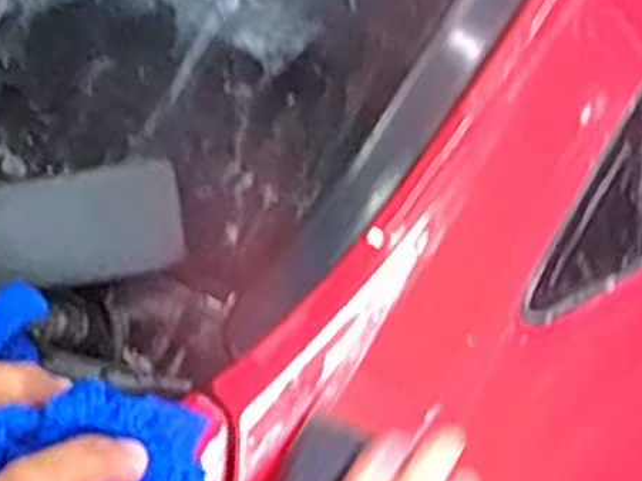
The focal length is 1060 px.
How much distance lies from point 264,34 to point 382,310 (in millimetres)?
145

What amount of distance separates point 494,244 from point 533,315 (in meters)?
0.046

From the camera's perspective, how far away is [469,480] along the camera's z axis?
0.434 metres

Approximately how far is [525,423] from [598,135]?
12.5 centimetres

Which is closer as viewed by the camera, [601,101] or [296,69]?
[601,101]

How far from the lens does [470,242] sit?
1.334ft

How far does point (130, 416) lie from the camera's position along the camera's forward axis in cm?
35.9

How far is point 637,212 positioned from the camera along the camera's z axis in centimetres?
46.2

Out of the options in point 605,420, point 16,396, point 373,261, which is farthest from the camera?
point 605,420

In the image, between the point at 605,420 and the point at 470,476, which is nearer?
the point at 470,476

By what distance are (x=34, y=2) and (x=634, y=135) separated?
0.287 metres

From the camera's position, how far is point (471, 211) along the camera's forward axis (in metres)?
0.405

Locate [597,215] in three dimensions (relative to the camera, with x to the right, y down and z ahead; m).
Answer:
(0.115, -0.010, 0.442)

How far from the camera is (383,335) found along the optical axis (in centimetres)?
40.2

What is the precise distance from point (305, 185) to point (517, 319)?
104 millimetres

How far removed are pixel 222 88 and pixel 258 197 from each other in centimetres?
5.4

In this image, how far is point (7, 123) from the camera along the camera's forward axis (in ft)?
1.661

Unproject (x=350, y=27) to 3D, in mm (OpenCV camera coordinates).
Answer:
(13, -91, 457)

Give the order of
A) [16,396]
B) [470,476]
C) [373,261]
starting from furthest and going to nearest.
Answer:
[470,476] > [373,261] > [16,396]

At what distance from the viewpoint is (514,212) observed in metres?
0.412

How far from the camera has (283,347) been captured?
0.387 metres

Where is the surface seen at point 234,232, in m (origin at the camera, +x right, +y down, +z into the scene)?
(-0.037, -0.003, 0.453)

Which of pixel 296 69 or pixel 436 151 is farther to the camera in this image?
pixel 296 69
